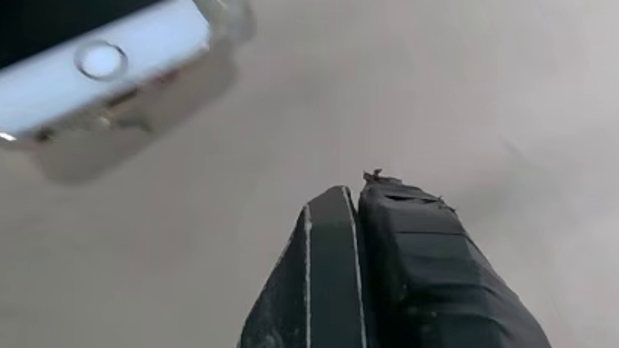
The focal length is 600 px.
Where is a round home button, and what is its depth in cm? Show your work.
Pixel: (100, 61)
Opposite edges: (76, 61), (125, 61)
Size in pixels = 125 − 76 = 49 px
Real size ≈ 1.1 cm
Depth = focal length × real size ÷ size in pixels = 600 × 1.1 ÷ 49 = 13.5 cm
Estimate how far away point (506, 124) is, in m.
0.160
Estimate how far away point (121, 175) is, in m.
0.138
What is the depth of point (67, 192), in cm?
13.5
